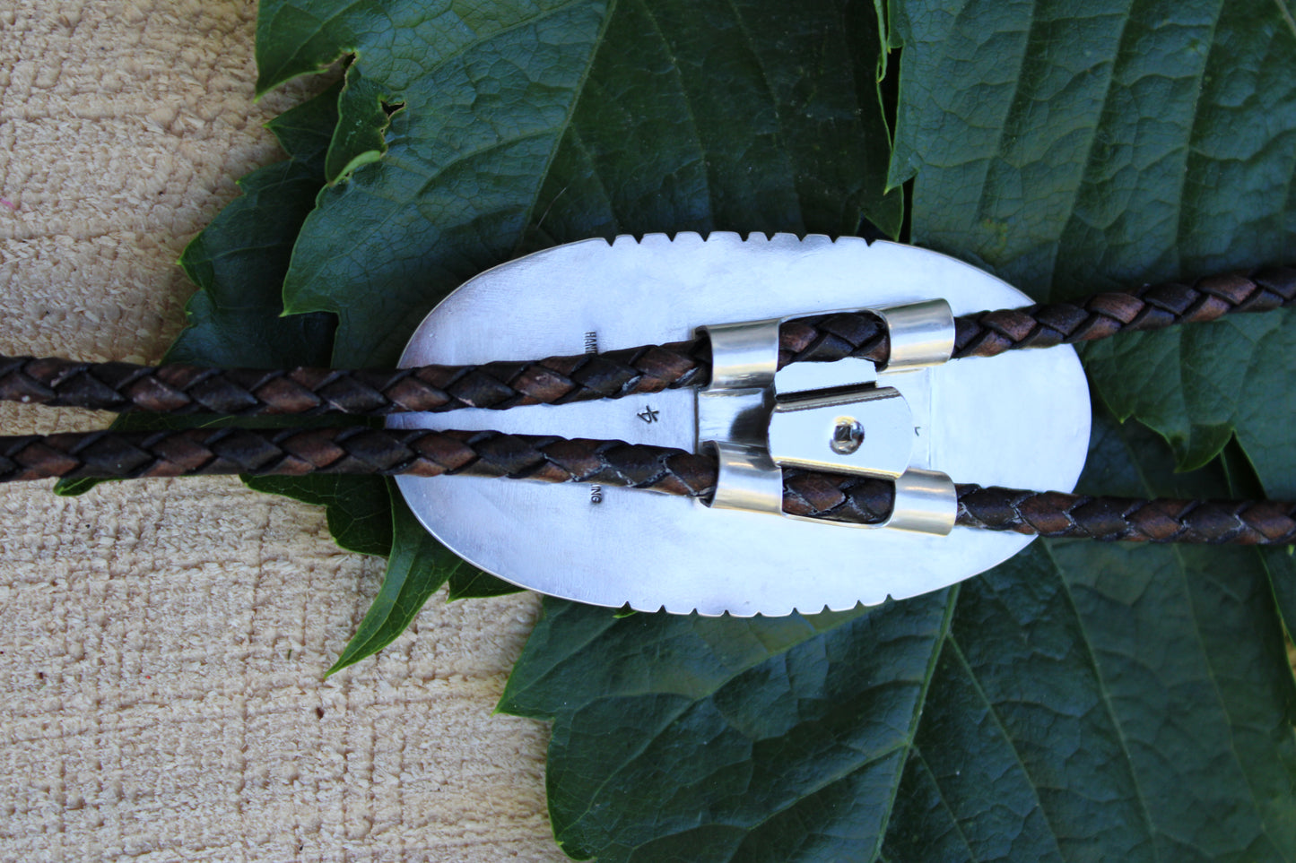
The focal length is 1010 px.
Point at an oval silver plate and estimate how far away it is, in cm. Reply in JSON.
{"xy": [690, 534], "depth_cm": 11.2}
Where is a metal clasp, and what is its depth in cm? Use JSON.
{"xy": [821, 416], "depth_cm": 11.0}
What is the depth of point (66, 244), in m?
0.111
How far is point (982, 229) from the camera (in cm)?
12.0
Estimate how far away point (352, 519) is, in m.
0.115
